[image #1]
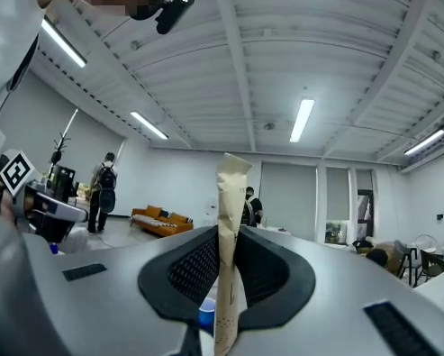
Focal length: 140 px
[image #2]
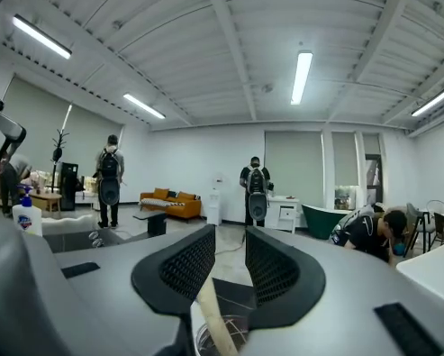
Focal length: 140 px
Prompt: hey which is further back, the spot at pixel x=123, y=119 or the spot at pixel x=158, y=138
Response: The spot at pixel x=158, y=138.

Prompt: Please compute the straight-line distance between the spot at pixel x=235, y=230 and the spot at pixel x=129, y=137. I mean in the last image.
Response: 4.10 meters.

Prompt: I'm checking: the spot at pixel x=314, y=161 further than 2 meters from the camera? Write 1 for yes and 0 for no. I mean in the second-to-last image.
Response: 1

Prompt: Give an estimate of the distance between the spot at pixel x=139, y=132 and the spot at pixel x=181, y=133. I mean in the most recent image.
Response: 1.50 meters.

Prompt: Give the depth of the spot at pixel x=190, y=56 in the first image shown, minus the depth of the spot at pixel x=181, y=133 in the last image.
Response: -2.69 meters.

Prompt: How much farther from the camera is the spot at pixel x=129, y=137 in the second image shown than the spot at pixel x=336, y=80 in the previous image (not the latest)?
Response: 2.58 meters.

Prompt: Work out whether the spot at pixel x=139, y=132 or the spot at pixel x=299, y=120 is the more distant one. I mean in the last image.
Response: The spot at pixel x=139, y=132.

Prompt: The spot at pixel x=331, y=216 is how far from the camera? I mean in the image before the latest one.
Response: 2.90 meters.

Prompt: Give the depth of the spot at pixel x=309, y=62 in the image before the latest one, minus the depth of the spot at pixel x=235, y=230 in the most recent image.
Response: -2.05 meters.

